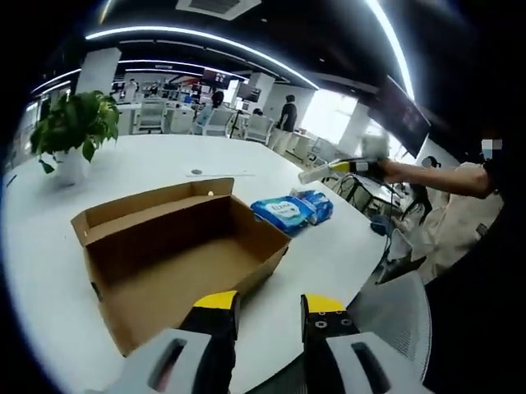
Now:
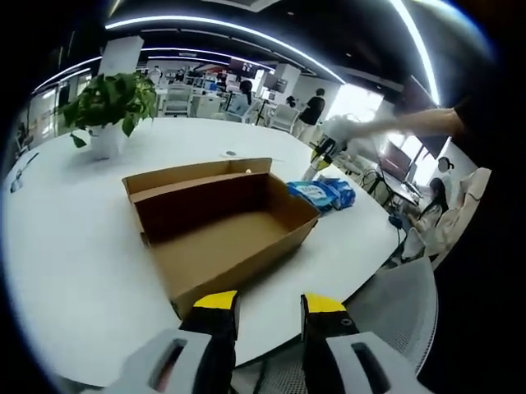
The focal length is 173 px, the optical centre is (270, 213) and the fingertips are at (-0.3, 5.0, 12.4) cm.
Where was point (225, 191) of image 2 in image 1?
[185, 220]
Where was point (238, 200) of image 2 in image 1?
[199, 229]
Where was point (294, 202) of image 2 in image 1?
[260, 228]
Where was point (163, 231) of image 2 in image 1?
[118, 273]
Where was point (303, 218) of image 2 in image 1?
[271, 245]
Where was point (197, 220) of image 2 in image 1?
[157, 255]
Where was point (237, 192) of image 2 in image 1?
[198, 219]
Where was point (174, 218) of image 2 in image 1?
[131, 257]
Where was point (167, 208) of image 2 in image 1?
[121, 247]
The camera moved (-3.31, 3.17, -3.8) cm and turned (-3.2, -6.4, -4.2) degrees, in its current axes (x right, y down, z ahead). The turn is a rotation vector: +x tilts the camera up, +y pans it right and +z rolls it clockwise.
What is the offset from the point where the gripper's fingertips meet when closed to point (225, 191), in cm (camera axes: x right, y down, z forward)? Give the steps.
Match in image 1: (185, 220)
Lens distortion: too large to triangulate
Depth ≈ 32.5 cm
Right of the camera ≈ -8.7 cm
Down from the camera ≈ -4.3 cm
From the fingertips = (right, down, depth) − fingertips = (-8.7, -4.3, 32.5) − (-0.3, 5.0, 12.4) = (-8.4, -9.3, 20.1) cm
Between the fingers? no
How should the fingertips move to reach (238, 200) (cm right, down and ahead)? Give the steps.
Match in image 1: (199, 229)
Lens distortion: too large to triangulate
Depth ≈ 36.7 cm
Right of the camera = (x − centre x) × depth ÷ focal length = (238 − 270) × 36.7 ÷ 173 = -6.8 cm
Down from the camera = (y − centre y) × depth ÷ focal length = (200 − 213) × 36.7 ÷ 173 = -2.8 cm
From the fingertips = (right, down, depth) − fingertips = (-6.8, -2.8, 36.7) − (-0.3, 5.0, 12.4) = (-6.5, -7.8, 24.3) cm
Between the fingers? no
